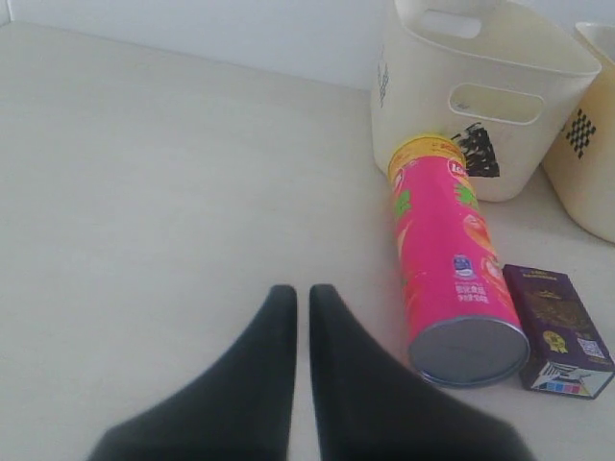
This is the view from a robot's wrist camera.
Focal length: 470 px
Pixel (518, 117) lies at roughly 45.9 cm from the camera.
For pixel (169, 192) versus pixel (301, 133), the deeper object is pixel (301, 133).
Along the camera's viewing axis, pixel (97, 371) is 27.5 cm out.
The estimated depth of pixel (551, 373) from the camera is 28.8 cm.
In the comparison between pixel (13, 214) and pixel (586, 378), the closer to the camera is pixel (586, 378).
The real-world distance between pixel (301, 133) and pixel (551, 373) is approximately 34.3 cm.
